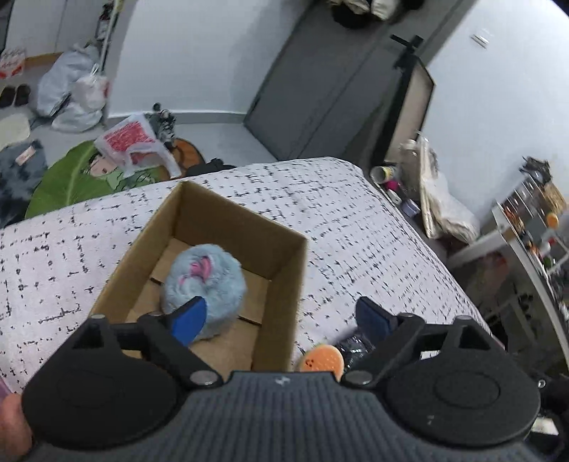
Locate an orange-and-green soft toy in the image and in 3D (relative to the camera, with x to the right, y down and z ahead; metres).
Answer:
(322,359), at (0.045, 0.137, 0.272)

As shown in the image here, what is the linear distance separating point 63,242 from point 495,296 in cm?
125.5

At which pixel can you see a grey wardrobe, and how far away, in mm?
[320,89], 1242 mm

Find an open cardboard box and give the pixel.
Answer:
(281, 259)

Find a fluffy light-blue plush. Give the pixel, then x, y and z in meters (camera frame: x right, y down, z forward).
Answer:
(205, 277), at (-0.072, 0.038, 0.240)

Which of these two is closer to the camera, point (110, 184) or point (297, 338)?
point (297, 338)

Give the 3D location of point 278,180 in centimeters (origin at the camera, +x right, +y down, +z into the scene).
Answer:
(-0.6, -11.0, 50.4)

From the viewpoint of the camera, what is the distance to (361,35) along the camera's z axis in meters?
0.98

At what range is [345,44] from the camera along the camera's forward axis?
41.64 inches

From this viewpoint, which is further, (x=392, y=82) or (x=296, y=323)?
(x=392, y=82)

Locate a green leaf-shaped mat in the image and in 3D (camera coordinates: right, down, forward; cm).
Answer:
(71,178), at (-80.1, -22.6, 75.5)

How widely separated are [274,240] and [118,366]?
0.811 ft

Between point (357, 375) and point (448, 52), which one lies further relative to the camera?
point (448, 52)

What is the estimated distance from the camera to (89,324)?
0.246 ft

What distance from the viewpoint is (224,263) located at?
246 mm

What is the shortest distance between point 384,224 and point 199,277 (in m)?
0.49

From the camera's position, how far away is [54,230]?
0.23 meters

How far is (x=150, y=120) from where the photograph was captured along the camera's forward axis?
1.05 metres

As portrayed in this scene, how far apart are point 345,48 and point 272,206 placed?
3.756ft

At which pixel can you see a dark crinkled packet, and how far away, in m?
(350, 350), 0.306 m

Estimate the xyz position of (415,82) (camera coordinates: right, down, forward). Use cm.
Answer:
(46.3, -53.5, 71.7)

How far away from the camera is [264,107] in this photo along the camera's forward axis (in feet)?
4.96

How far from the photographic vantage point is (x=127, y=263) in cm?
18.6
